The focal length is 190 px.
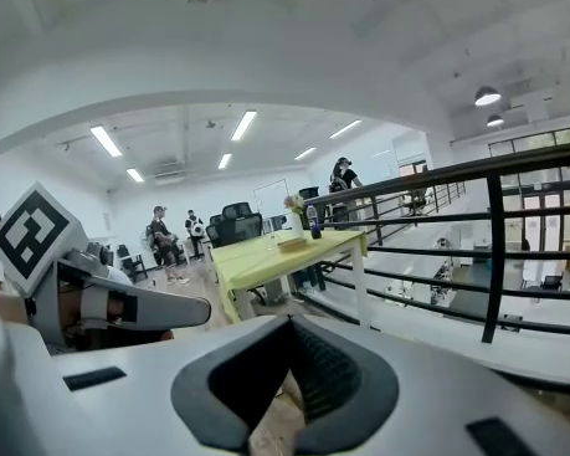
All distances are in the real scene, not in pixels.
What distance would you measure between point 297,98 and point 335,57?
3.532 ft

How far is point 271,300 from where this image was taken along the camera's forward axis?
2107 mm

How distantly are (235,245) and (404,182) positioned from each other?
1477mm

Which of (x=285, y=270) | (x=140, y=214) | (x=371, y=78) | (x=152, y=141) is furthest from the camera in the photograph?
(x=140, y=214)

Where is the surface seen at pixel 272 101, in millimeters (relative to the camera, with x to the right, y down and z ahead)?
(-145, -1424, 1863)

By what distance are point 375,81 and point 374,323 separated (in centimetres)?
349.1

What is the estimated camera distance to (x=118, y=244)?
16.747 ft

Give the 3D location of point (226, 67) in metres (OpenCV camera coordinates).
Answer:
(-0.578, -1.559, 1.448)

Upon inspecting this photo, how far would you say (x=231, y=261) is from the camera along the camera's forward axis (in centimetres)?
107.8

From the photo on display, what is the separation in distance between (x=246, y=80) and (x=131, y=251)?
649.6 cm

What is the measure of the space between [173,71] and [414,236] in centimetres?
387.1

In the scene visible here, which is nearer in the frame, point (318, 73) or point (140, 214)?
point (318, 73)

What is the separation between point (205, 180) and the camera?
6.020m

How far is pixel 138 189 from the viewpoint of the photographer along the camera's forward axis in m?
5.330

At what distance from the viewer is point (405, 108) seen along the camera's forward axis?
9.686 feet

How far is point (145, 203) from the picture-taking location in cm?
546.5

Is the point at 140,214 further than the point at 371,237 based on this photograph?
Yes

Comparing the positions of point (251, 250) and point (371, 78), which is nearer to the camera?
point (251, 250)

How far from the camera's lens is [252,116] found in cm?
330.6

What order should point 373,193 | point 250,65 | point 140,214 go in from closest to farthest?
point 373,193 < point 250,65 < point 140,214

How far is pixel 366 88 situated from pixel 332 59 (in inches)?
29.51

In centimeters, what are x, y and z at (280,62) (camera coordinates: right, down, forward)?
(-6.6, -187.1, 170.6)

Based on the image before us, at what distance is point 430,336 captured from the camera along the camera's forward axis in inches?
33.16
